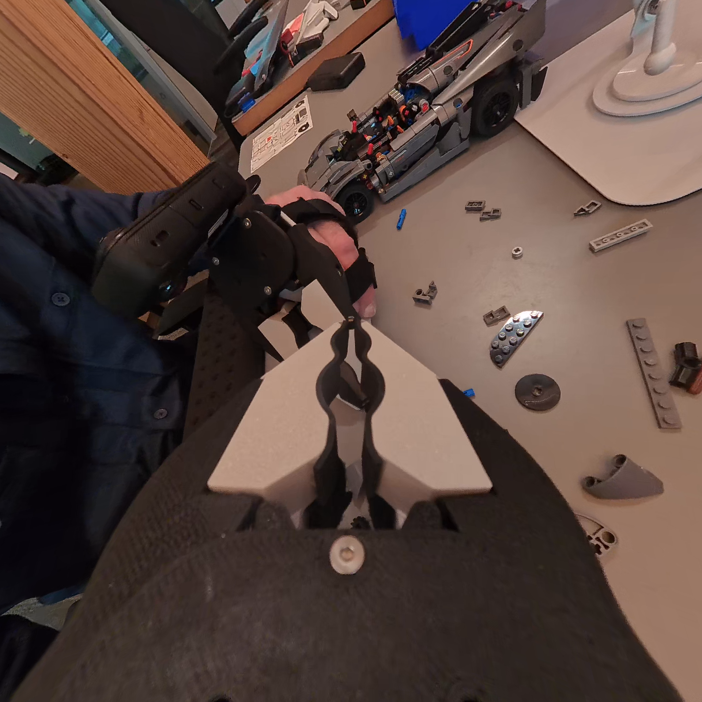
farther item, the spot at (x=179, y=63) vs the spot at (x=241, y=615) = spot at (x=179, y=63)
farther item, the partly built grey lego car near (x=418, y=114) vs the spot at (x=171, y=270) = partly built grey lego car near (x=418, y=114)
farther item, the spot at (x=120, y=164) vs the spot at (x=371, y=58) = spot at (x=120, y=164)
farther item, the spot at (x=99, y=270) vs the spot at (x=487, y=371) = spot at (x=487, y=371)
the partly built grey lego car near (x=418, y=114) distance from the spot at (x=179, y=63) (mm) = 1254
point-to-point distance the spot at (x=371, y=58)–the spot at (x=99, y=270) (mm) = 670
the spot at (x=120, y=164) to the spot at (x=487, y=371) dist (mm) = 835
